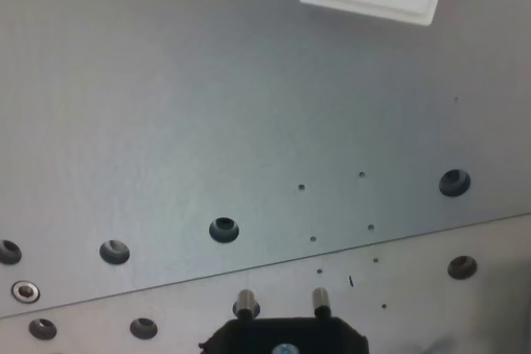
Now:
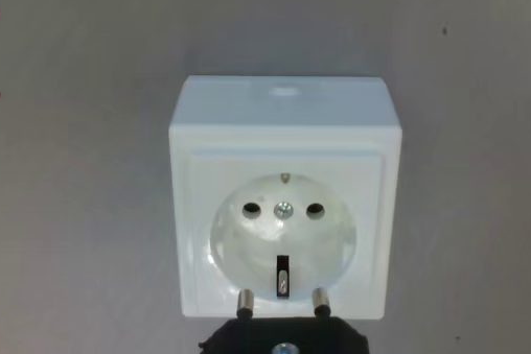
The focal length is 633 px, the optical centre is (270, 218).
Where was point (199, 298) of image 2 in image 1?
out of view
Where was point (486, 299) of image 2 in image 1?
[482, 70]
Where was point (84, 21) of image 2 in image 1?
out of view
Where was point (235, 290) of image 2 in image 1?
out of view
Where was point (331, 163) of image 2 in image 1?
out of view
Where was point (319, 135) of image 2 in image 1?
out of view
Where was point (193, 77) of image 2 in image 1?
out of view
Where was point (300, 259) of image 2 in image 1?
out of view
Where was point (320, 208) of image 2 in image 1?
out of view
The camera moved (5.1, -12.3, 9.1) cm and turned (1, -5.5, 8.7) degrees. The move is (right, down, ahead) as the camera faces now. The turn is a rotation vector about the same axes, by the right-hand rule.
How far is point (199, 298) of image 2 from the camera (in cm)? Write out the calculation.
Same point in image 1: out of view, so can't triangulate
Depth by eye ≈ 18.0 cm
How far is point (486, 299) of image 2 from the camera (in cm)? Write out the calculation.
Same point in image 1: (482, 70)
Lens distortion: small
With the camera's turn undone = (482, 70) rotated by (-1, 5.5, -8.7) degrees = (525, 41)
Disparity in y = 41 − 299 = -258 px
Pixels from centre = 41 − 218 = -177 px
Depth = (focal length × move down − pixels from centre × move ahead) / disparity = (633 × (-12.3) − (-177) × 9.1) / (-258) = (-7785.9 − (-1610.7)) / (-258) = -6175.2 / (-258) = 23.9 cm
